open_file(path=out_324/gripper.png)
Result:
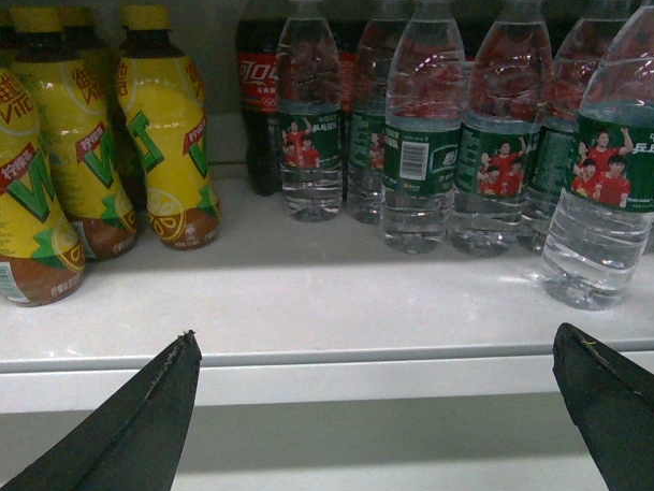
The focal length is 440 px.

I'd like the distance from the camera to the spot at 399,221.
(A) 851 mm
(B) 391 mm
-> B
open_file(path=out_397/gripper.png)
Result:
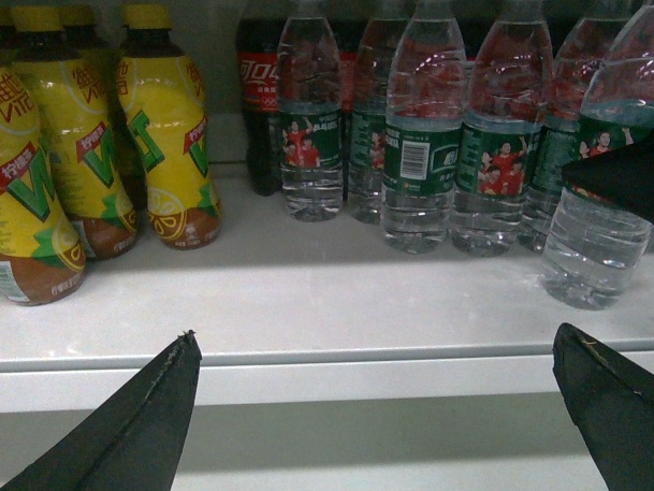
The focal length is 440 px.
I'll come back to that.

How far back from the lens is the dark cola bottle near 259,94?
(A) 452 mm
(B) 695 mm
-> A
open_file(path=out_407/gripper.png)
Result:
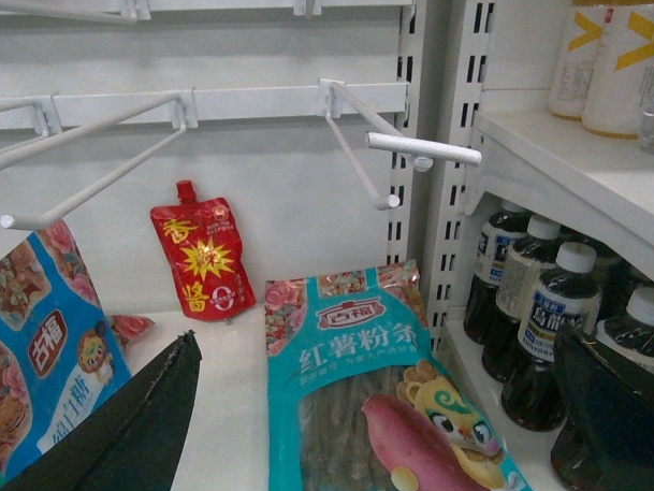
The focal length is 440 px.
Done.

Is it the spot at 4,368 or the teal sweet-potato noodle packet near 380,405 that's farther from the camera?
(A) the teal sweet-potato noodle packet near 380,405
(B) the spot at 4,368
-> A
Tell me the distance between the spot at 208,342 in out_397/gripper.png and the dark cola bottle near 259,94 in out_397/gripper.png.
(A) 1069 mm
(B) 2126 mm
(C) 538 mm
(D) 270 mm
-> D
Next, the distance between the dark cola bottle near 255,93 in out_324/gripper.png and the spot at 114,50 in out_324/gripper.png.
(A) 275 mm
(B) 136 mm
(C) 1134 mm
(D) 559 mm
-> B
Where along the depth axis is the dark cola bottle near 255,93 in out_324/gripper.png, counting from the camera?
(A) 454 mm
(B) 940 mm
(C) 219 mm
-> A
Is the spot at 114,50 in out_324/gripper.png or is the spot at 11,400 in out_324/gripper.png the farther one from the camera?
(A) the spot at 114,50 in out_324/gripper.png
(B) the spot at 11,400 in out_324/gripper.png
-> A
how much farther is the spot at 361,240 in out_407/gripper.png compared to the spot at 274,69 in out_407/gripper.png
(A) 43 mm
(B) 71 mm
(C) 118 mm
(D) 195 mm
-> C
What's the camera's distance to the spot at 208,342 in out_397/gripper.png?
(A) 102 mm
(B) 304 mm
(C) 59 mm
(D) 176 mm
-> B
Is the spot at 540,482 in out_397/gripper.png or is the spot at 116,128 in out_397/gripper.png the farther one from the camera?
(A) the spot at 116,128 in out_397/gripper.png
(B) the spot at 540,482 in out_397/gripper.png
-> B
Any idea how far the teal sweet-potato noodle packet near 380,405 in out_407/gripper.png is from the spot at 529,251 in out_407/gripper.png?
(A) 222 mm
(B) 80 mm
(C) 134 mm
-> A
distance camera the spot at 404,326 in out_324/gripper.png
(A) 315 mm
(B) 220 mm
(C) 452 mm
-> A
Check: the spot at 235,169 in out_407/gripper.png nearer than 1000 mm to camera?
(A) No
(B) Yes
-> B
